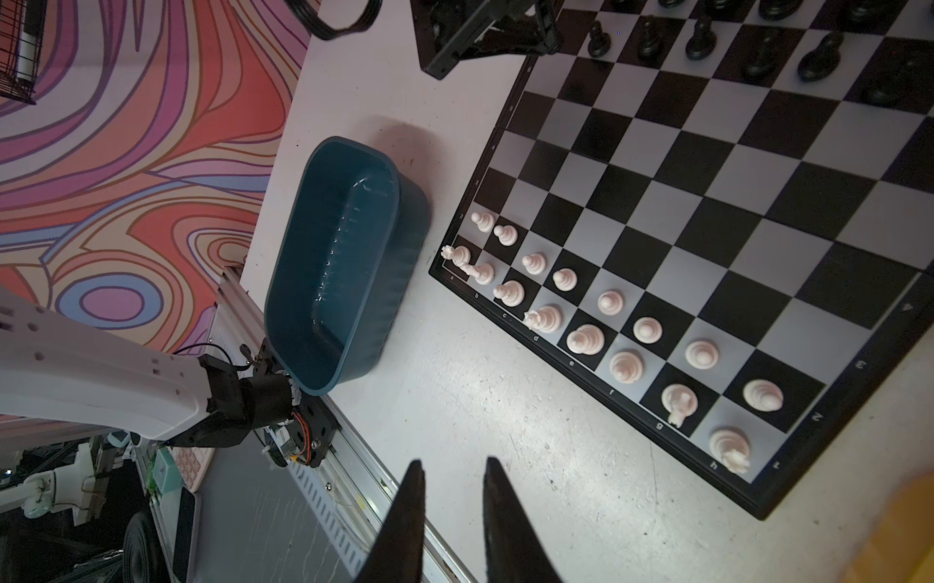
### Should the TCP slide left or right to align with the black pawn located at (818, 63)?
It's right for the black pawn located at (818, 63).

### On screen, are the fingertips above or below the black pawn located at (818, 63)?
In the image, the fingertips are below the black pawn located at (818, 63).

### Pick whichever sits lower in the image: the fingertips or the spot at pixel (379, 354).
In the image, the fingertips appear lower than the spot at pixel (379, 354).

